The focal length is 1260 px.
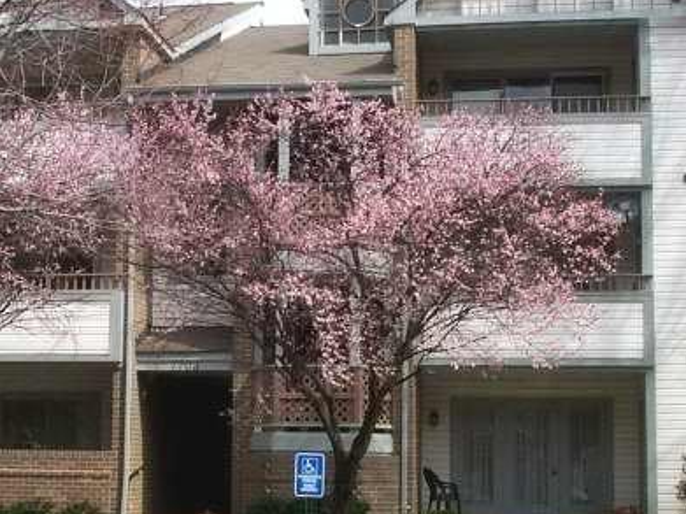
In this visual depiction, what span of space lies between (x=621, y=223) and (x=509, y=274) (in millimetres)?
4865

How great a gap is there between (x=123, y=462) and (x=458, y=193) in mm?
7352

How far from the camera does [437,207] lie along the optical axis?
1559cm

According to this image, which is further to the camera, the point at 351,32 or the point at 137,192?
the point at 351,32

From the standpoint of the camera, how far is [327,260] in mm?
15576

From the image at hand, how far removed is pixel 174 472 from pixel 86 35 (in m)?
10.6

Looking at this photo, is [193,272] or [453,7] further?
[453,7]

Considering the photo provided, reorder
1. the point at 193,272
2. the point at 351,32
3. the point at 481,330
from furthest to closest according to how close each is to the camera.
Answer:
1. the point at 351,32
2. the point at 481,330
3. the point at 193,272

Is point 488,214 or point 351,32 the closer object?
point 488,214

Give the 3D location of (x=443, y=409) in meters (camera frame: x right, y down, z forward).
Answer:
(1.70, 2.61, 21.74)

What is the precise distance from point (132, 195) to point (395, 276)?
142 inches

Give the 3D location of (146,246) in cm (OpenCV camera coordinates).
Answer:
(-264, -14, 1684)

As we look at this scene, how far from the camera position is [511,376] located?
70.4ft

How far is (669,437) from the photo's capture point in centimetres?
2003

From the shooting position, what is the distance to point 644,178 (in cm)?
2044

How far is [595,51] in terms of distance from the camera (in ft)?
73.1

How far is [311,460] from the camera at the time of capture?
43.3 ft

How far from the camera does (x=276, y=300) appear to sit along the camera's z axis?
1532cm

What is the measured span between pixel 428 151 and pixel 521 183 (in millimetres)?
1276

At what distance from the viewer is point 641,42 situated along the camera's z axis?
68.8 ft

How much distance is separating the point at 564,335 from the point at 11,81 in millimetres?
9424

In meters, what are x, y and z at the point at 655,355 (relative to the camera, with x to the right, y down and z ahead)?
(4.81, 1.53, 20.05)

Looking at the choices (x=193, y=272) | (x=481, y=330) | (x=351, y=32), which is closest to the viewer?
(x=193, y=272)
